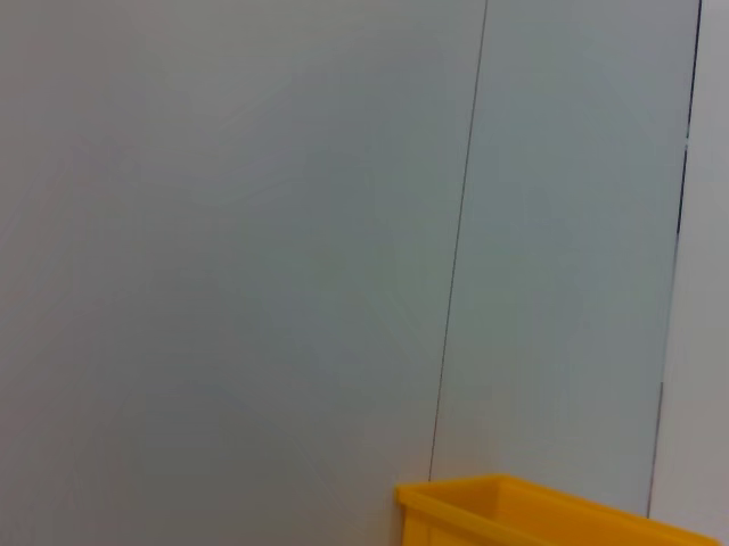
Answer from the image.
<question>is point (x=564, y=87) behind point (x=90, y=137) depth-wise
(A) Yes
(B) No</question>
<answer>(A)</answer>
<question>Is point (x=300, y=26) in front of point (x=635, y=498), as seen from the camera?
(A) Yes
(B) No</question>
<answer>(A)</answer>
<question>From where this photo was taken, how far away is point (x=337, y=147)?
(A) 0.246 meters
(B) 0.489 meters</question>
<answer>(B)</answer>
